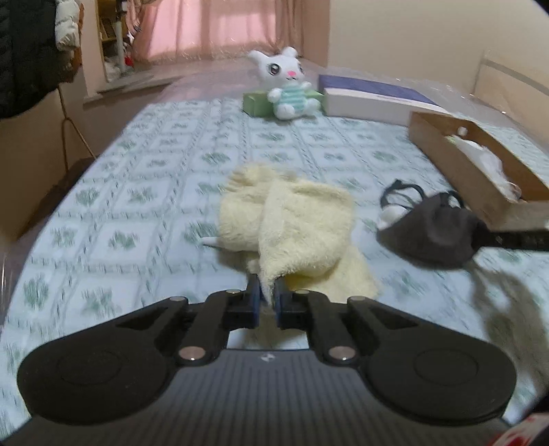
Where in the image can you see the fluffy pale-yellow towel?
(292, 226)

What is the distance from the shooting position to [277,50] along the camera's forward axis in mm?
1719

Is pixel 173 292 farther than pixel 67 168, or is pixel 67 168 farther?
pixel 67 168

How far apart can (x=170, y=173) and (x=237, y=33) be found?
1.883 metres

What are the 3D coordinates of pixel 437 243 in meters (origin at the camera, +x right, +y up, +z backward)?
(0.174, -0.026, -0.220)

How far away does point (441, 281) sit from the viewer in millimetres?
223

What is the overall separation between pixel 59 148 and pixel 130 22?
121.9cm

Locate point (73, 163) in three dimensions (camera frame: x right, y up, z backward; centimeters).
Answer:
(-125.7, 35.2, -128.3)

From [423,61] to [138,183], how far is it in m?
1.725

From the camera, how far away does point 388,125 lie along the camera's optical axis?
55.9 cm

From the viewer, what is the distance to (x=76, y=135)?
119.4 centimetres

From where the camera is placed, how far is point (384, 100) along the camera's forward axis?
538 millimetres

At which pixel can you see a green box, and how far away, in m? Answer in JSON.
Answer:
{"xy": [257, 102], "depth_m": 0.545}

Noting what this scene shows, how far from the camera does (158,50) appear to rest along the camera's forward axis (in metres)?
1.630

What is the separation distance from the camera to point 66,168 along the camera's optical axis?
1.213 metres

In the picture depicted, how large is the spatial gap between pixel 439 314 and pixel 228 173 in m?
0.325

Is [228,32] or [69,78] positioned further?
[228,32]

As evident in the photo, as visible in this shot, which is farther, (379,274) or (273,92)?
(273,92)

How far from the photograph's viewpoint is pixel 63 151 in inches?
44.17
